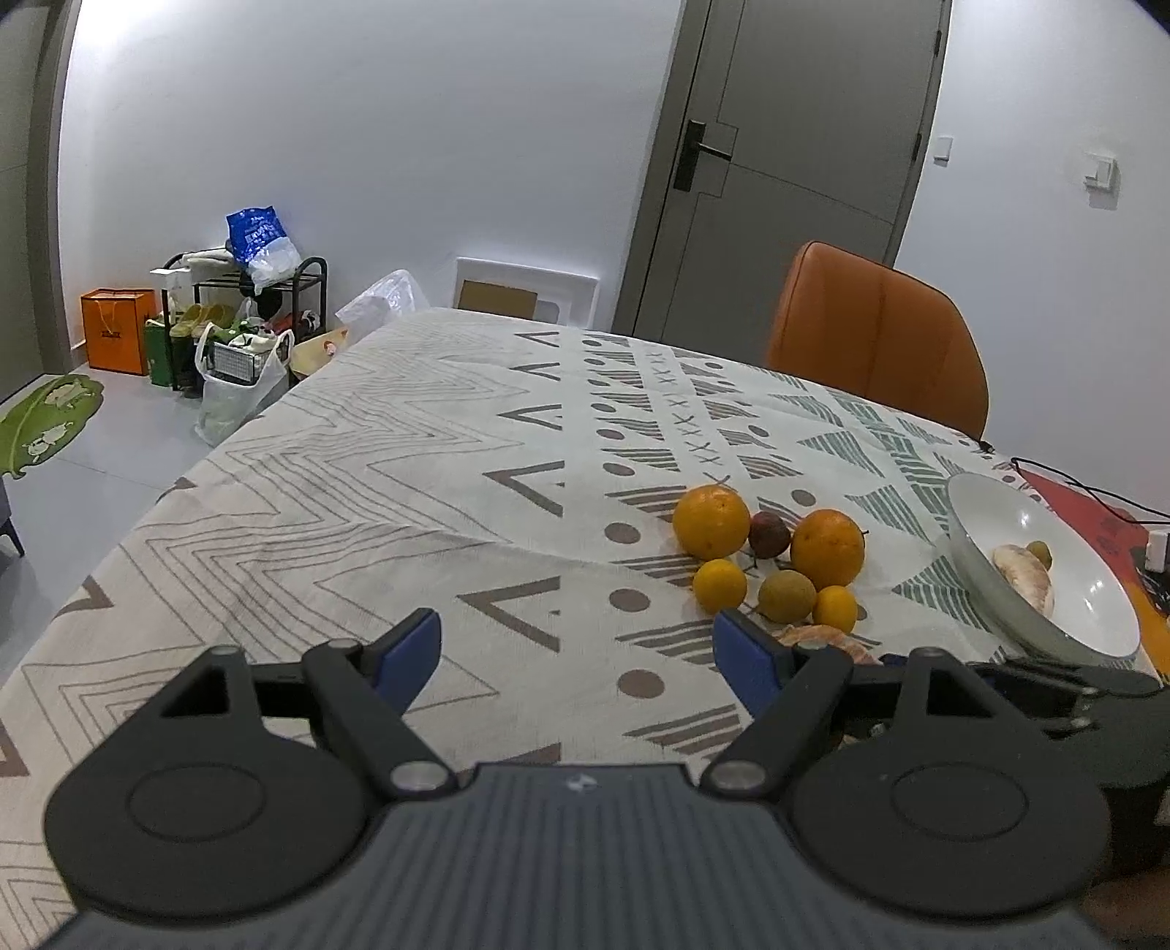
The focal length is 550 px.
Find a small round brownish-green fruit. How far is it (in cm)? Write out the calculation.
Location: (769, 536)
Edges: (769, 511), (769, 558)
Apparent span = 558 − 511 = 47 px
Physical span ≈ 2.5 cm
Depth = focal length × physical span / apparent span = 550 × 2.5 / 47 = 29.3 cm
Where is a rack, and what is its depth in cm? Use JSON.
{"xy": [302, 281], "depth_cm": 154.0}
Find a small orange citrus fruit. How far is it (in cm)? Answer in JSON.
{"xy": [713, 519], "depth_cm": 26.3}
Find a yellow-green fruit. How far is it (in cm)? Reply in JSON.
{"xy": [786, 592], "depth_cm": 24.0}
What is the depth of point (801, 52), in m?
1.202
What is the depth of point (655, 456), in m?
0.344
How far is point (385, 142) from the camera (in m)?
1.418
